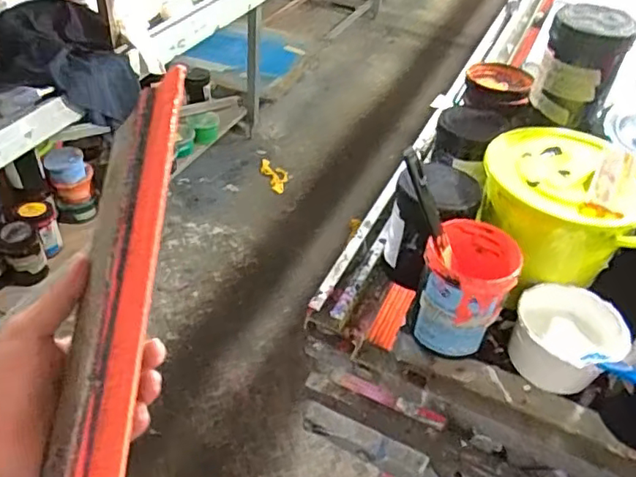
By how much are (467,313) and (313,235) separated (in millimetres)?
1261

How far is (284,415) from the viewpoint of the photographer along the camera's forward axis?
1.507 meters

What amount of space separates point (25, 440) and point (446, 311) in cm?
48.7

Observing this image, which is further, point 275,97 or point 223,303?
point 275,97

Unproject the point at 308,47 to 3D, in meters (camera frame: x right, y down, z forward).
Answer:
(-0.041, -0.803, 2.407)

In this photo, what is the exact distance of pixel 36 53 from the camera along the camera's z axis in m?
1.283

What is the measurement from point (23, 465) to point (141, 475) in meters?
1.110

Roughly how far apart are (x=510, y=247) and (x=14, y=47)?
1181 millimetres

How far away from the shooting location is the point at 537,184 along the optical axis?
2.393 ft

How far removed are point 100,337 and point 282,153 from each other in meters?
1.922

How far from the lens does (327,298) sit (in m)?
0.793

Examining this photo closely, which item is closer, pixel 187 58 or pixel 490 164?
pixel 490 164

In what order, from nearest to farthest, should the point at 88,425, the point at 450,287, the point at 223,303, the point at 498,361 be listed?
the point at 88,425 → the point at 450,287 → the point at 498,361 → the point at 223,303

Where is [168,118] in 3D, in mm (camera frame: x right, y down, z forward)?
(-91, -73, 345)

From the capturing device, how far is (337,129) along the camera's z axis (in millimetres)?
2305

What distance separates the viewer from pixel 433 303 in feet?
2.308

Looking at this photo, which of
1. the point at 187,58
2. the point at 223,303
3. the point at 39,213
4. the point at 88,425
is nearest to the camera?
the point at 88,425

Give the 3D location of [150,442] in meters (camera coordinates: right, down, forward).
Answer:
(-0.412, 0.501, 1.386)

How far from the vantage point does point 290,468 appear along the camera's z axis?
4.638 feet

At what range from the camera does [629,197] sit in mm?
710

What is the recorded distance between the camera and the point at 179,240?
73.71 inches

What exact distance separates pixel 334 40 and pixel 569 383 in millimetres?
2019
